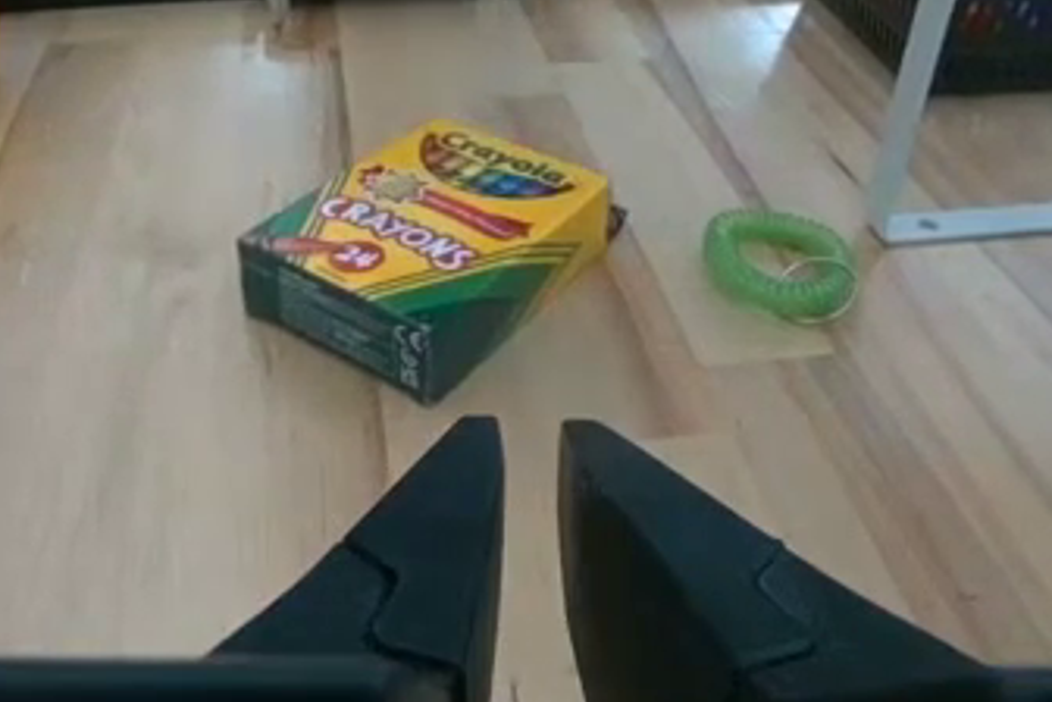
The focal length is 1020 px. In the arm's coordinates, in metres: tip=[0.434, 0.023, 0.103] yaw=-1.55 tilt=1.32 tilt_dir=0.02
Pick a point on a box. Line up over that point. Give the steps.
Box: pixel (405, 264)
Where the gripper would land: below the picture
Offset right in the picture ≈ -0.024 m
Offset up in the picture ≈ 0.158 m
Picture right, in the arm's axes = (cos(yaw), sin(yaw)) = (cos(-1.55), sin(-1.55)) = (0.021, -1.000)
Picture up, in the arm's axes = (-sin(yaw), cos(yaw)) = (1.000, 0.021)
Move = offset right * picture right + offset up * picture up = -0.024 * (0.021, -1.000) + 0.158 * (1.000, 0.021) = (0.157, 0.027) m
New position = tip + move = (0.434, 0.023) + (0.157, 0.027) = (0.591, 0.050) m
Distance to move = sqrt(0.157^2 + 0.027^2) = 0.159 m
Already lined up (within 0.02 m)? 0.159 >= 0.02, so no
